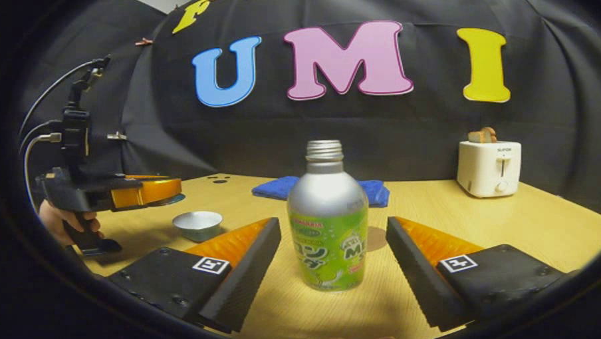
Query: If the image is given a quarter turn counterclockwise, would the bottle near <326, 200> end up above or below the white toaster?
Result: Below
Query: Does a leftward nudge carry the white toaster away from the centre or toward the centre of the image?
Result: Toward the centre
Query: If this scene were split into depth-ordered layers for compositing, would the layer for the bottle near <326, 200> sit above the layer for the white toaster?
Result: Yes
